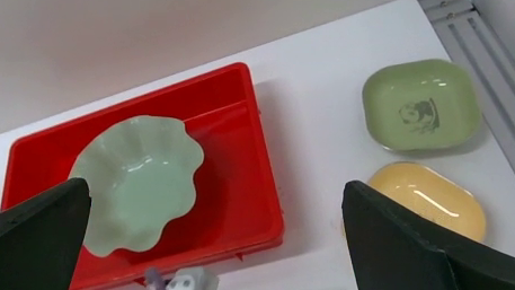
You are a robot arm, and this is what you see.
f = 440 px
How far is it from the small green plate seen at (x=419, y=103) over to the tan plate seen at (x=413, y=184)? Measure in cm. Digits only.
13.7
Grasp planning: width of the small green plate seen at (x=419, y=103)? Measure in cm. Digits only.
14.7
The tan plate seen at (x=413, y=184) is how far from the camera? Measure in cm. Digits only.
56.3
